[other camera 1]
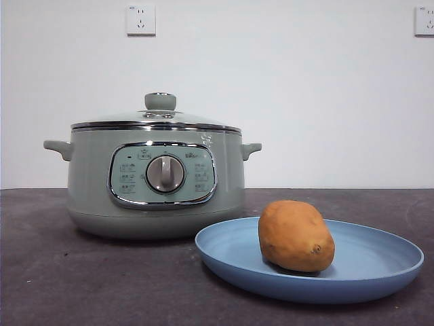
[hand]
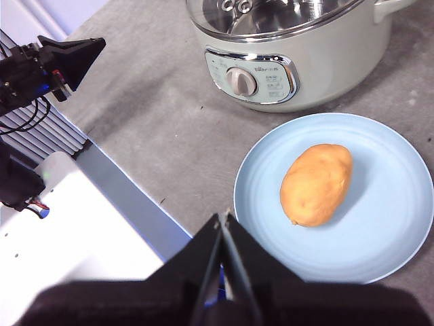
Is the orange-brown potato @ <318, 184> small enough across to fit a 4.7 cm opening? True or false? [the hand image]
false

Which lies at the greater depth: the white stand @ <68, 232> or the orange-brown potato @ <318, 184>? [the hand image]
the white stand

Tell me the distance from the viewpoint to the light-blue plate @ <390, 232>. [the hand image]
around 30.3 cm

